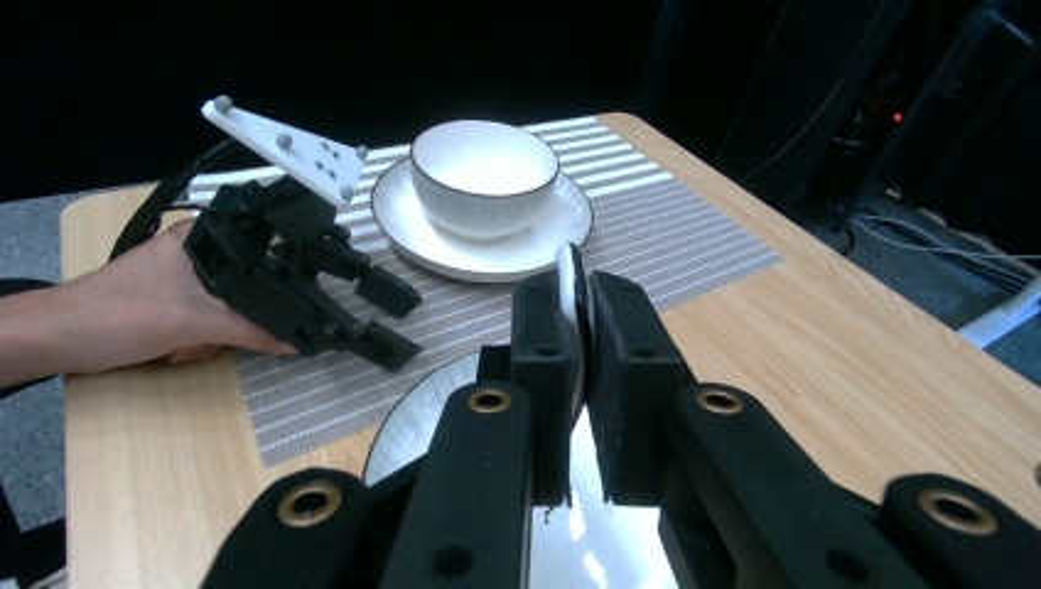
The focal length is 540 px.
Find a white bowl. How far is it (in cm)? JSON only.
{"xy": [487, 165], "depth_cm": 45.0}
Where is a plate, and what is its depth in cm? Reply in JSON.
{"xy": [418, 229], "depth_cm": 43.6}
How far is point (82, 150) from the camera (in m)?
1.09
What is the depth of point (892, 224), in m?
1.84
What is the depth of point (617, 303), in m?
0.10
